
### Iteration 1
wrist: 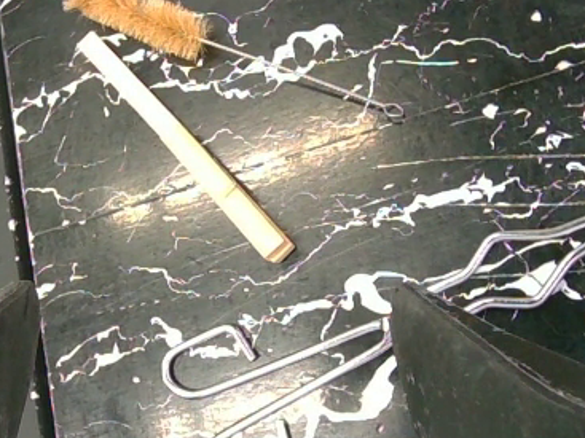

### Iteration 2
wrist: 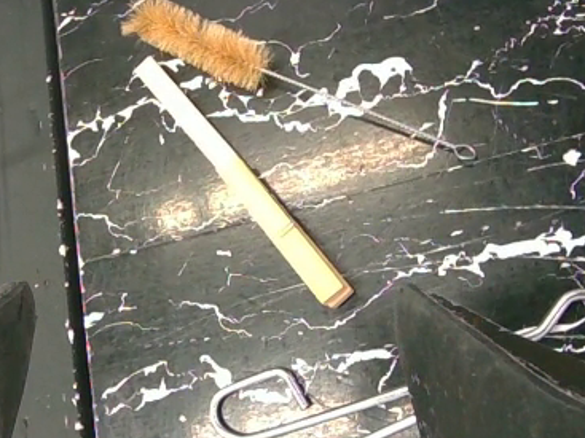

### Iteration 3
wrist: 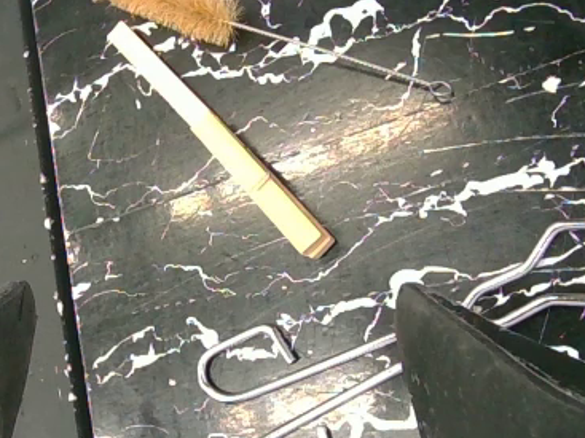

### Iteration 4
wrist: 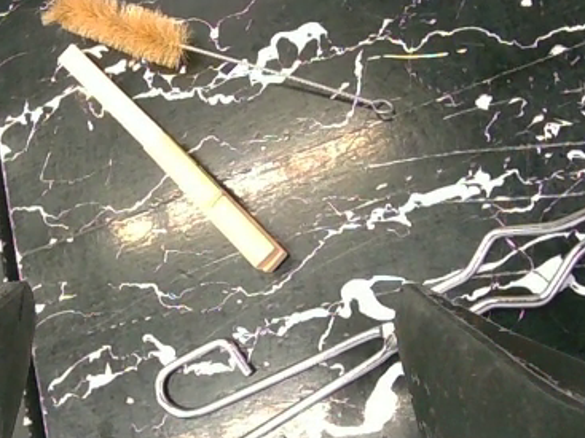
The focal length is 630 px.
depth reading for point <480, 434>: 10.5 cm
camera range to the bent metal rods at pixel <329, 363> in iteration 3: 28.0 cm
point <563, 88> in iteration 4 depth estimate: 27.7 cm
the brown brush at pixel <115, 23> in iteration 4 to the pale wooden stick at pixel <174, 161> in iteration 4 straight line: 8.9 cm
